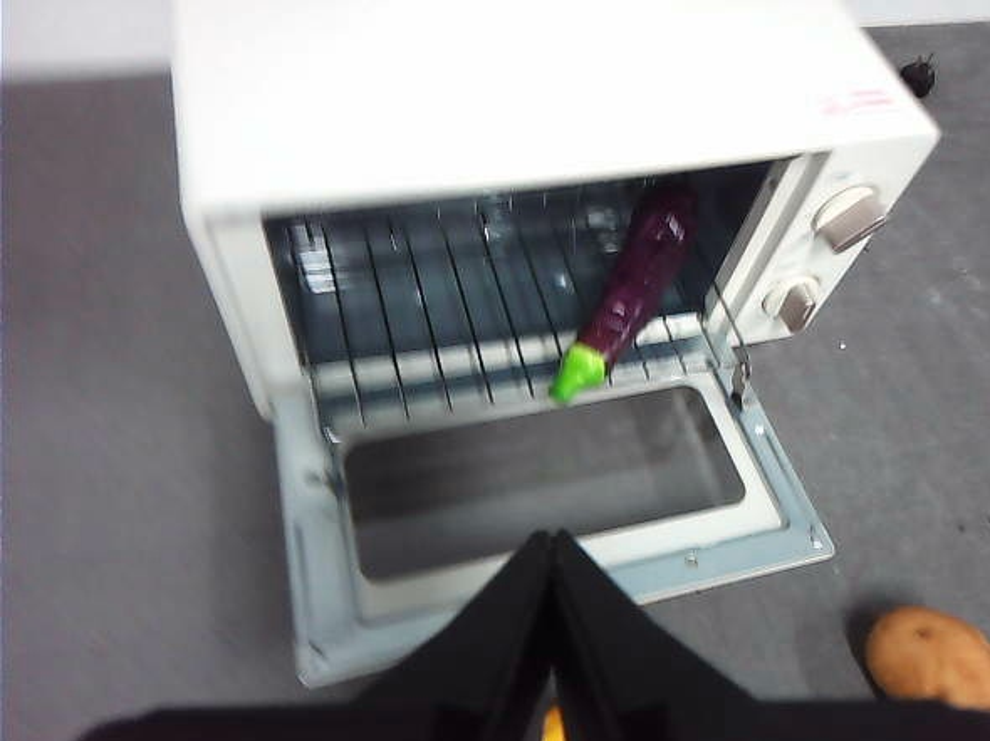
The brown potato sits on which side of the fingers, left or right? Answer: right
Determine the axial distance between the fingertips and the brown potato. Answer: 23.0 cm
